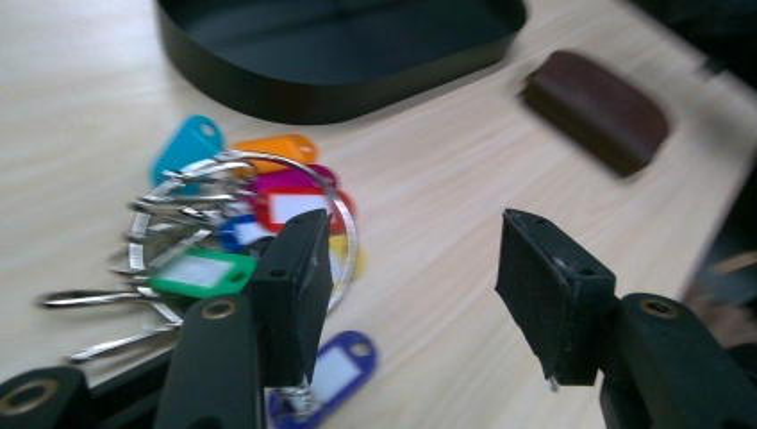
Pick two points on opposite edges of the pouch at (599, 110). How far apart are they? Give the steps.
True size: about 10.0 cm
Edge pixels: (540, 66), (656, 153)
Size in the image = sqrt((656 - 540)^2 + (153 - 66)^2) = 145 px
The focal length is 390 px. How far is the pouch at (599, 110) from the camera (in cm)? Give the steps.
Depth = focal length * true size / size in the image = 390 * 10.0 / 145 = 26.9 cm
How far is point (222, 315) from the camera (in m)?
0.067
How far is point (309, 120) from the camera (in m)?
0.214
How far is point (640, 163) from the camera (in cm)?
26.3
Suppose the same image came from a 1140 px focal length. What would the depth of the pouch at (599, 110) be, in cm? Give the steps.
Depth = focal length * true size / size in the image = 1140 * 10.0 / 145 = 78.6 cm
